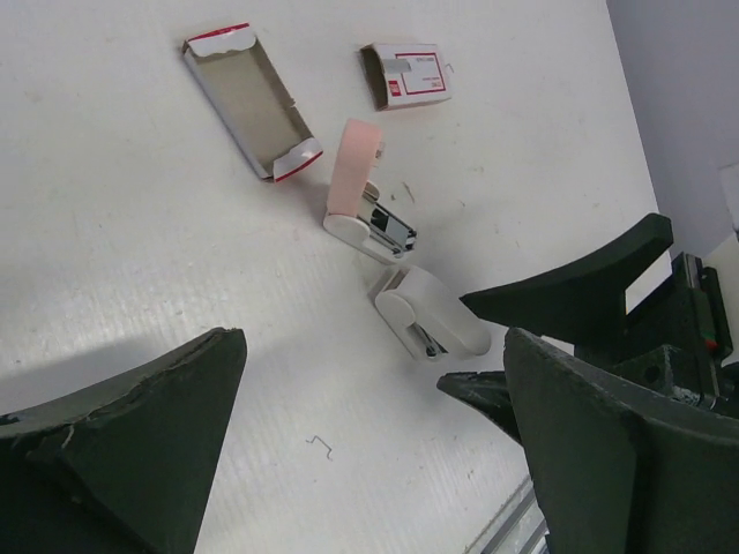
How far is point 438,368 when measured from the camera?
0.297 meters

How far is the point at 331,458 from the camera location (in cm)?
23.6

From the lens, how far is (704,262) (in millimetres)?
218

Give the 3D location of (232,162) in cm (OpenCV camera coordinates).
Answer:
(-6.7, -5.8, 22.0)

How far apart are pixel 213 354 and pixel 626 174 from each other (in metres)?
0.588

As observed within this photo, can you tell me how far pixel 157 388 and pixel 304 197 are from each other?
0.544ft

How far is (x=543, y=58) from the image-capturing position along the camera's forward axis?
453mm

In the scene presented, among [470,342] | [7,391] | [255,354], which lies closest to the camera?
[7,391]

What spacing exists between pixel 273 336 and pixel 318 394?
4.0 centimetres

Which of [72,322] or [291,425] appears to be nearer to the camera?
[72,322]

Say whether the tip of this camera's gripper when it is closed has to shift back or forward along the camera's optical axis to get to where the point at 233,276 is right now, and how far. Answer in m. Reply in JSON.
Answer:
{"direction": "forward", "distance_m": 0.064}

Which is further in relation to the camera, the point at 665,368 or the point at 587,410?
the point at 665,368

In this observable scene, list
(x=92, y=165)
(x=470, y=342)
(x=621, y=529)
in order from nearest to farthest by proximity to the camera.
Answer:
(x=621, y=529), (x=92, y=165), (x=470, y=342)

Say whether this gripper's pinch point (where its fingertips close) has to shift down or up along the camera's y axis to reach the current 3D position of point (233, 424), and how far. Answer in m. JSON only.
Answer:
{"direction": "down", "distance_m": 0.047}

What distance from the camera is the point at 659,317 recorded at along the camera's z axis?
213 mm

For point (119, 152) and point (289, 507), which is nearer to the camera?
point (119, 152)

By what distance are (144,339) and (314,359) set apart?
8.4 centimetres

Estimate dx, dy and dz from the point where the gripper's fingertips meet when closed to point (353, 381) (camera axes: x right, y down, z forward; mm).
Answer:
(-9, 37, 102)

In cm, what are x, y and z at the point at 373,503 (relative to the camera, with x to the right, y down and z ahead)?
(0.2, 12.3, 25.0)

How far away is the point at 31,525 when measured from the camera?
0.063m

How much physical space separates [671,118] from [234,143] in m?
0.632

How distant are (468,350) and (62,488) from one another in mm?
214

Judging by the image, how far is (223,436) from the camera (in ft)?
0.441

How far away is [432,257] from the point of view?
306 millimetres

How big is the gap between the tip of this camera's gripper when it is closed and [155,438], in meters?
0.073

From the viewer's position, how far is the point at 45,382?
0.162 meters

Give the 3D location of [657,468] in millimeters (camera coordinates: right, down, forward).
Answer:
(43, 28, 68)
